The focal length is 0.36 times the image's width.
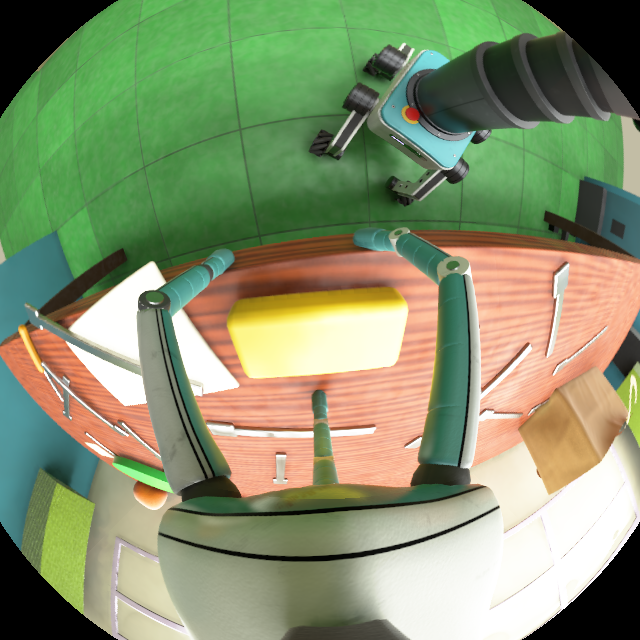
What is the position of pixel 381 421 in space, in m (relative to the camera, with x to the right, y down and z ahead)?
(0.082, 0.135, 0.276)

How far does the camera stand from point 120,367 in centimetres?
17.4

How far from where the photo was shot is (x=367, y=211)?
0.827 meters

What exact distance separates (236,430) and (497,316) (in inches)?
13.04

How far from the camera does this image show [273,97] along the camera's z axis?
533mm

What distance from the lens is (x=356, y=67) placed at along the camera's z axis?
46.2 centimetres

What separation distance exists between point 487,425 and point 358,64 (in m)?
1.211

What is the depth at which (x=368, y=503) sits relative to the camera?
0.022m

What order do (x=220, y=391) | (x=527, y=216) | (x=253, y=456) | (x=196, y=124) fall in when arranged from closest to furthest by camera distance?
(x=220, y=391)
(x=253, y=456)
(x=196, y=124)
(x=527, y=216)

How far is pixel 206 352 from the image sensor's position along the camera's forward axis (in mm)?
177

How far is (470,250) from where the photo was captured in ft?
0.473

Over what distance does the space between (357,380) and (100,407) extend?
444 millimetres

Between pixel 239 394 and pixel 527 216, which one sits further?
pixel 527 216

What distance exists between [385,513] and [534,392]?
0.572 metres

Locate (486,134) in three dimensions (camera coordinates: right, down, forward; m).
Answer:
(0.471, -0.525, 0.365)

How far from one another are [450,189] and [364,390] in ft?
3.225

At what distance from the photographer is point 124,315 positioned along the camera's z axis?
148 millimetres

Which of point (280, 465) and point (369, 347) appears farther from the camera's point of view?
point (280, 465)

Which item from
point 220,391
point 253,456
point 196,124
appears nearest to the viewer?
point 220,391

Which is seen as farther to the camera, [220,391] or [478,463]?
[478,463]

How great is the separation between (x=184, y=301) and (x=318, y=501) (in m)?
0.099

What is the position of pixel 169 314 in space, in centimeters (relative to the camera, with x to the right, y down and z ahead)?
(-5.9, -0.2, 7.6)

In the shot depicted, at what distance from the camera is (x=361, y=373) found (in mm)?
213
